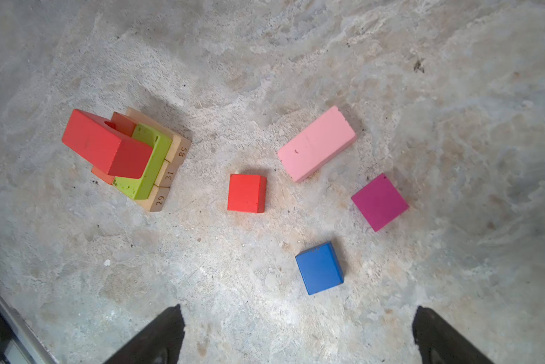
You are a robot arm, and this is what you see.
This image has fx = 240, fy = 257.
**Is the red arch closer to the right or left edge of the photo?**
left

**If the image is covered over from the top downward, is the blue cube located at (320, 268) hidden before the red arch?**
no

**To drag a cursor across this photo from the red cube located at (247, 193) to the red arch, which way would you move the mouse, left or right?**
left

